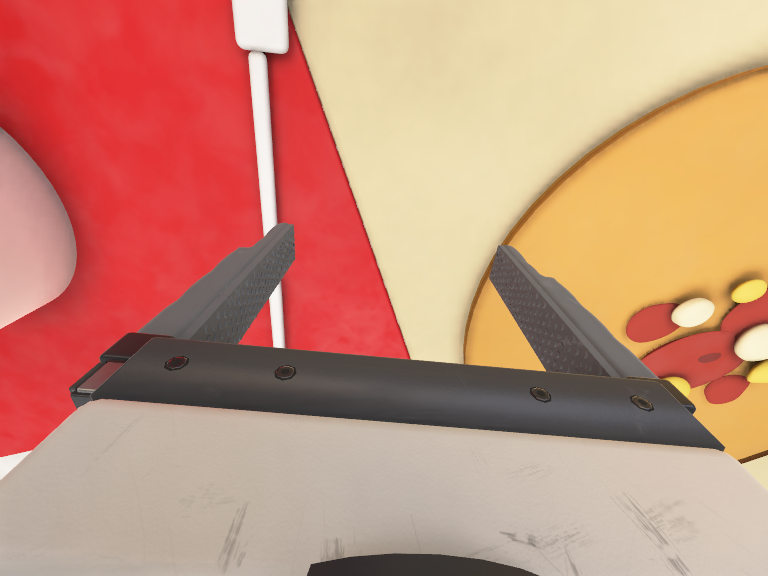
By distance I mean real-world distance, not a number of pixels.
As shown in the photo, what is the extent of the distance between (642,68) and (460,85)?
0.474ft

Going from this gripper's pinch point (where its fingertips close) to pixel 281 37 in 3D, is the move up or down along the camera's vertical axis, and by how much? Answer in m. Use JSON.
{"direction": "up", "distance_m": 0.164}

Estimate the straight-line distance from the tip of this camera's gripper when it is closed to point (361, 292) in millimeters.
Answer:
154

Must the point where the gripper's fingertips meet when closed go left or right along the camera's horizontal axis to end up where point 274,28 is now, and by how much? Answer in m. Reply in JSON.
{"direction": "left", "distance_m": 0.088}

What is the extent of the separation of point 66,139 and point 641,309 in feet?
1.910

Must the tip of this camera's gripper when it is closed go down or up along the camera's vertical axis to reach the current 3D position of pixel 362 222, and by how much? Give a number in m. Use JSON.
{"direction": "up", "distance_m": 0.042}

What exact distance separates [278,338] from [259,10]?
0.979 ft

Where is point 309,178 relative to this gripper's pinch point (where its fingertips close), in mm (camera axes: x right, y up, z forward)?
(-76, 79, 91)

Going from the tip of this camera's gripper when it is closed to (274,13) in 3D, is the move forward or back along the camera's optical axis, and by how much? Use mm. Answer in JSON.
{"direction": "forward", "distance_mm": 25}

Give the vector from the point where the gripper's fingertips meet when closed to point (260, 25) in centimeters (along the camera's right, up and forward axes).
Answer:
(-9.8, 17.0, 2.9)

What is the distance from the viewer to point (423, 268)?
0.343 m

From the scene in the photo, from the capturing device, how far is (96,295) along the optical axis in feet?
1.189

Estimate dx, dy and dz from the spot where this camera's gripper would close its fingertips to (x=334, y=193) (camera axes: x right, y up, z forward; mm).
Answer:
(-54, 67, 97)

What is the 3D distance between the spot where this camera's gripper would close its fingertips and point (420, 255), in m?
0.133

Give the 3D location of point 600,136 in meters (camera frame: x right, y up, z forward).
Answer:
(0.190, 0.133, 0.280)

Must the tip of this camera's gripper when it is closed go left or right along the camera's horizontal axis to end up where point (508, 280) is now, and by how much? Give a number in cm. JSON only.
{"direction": "right", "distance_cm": 6.4}

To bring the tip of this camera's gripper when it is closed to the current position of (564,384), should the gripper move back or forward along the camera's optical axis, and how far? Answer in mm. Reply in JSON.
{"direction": "back", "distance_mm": 129}

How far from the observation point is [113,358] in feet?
0.276

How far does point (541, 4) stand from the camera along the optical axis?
23.9cm

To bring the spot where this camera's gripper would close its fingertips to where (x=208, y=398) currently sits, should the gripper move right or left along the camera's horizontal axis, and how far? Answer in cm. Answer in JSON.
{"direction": "left", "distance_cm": 4.2}
